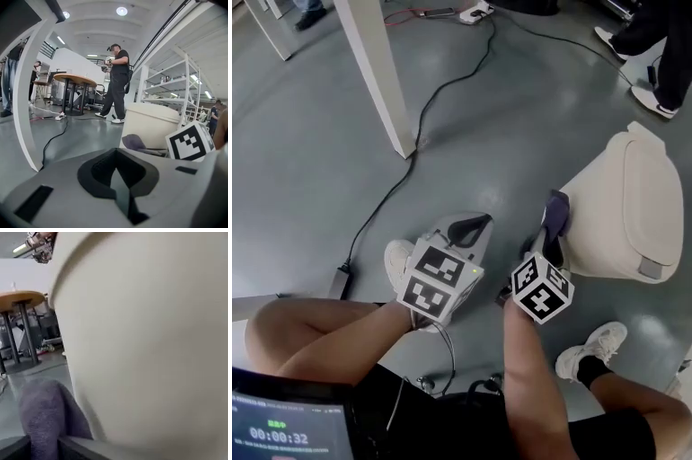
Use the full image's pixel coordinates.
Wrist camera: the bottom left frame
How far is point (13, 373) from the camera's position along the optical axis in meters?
1.11

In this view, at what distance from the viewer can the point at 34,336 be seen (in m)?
1.89

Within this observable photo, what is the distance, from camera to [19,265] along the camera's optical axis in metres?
3.03

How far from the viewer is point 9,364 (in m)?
1.55

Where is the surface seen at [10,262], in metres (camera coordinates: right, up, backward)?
(-2.524, 2.512, -2.986)

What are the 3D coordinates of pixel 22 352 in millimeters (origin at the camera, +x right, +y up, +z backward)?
(-1379, -63, -1884)

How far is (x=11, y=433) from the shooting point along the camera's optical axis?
1.139ft

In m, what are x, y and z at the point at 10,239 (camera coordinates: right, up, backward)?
(-4.155, 5.468, -4.883)

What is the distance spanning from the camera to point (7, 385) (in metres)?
0.80

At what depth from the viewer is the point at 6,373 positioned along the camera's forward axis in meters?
1.13

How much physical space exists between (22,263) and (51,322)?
2705mm

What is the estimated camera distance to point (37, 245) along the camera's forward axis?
95.2 centimetres

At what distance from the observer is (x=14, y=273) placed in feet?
9.95
